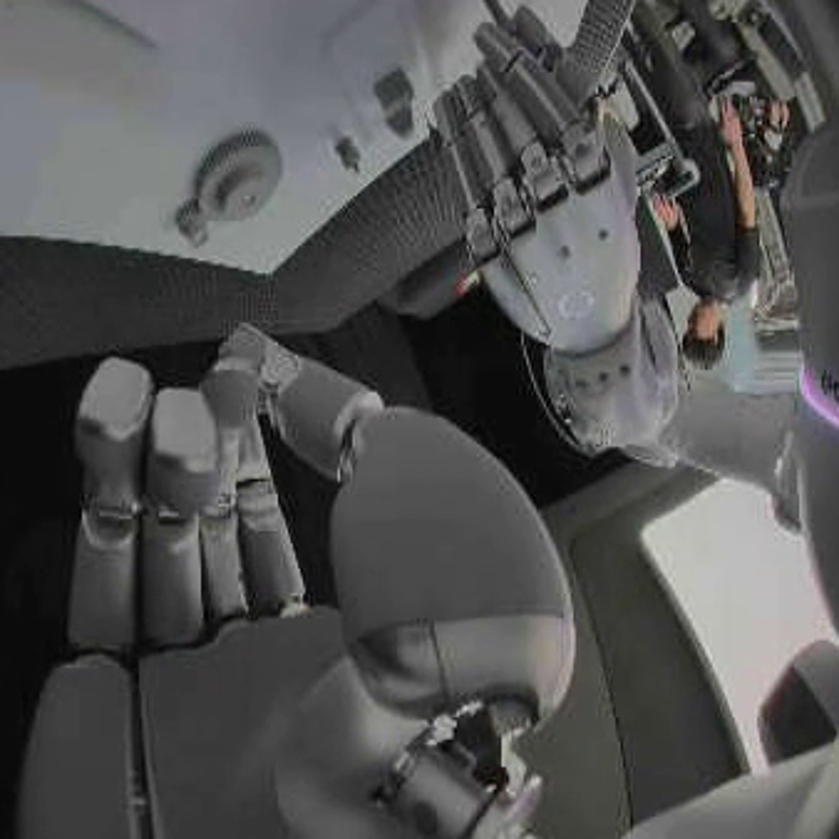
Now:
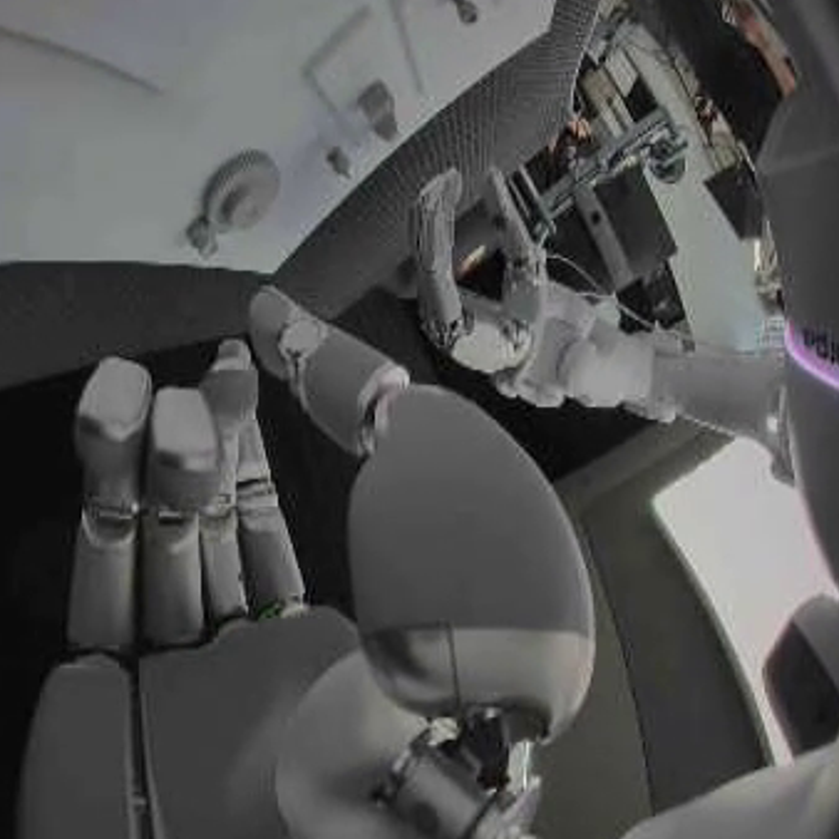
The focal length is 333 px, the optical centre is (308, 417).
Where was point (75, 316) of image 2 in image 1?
[54, 300]
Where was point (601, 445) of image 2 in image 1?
[589, 475]
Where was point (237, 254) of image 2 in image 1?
[231, 247]
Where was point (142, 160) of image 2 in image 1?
[129, 128]
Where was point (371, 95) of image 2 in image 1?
[388, 84]
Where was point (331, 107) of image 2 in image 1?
[344, 91]
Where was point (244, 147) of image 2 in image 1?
[244, 125]
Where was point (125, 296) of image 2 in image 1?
[109, 282]
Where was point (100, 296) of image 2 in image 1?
[81, 280]
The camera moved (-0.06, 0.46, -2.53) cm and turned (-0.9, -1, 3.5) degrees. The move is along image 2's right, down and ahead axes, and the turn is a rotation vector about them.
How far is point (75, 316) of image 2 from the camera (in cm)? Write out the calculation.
Same point in image 1: (54, 300)
Lens distortion: too large to triangulate
Depth by eye ≈ 22.5 cm
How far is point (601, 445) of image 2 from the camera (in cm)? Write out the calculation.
Same point in image 1: (589, 475)
Lens distortion: too large to triangulate
Depth by eye ≈ 207.6 cm
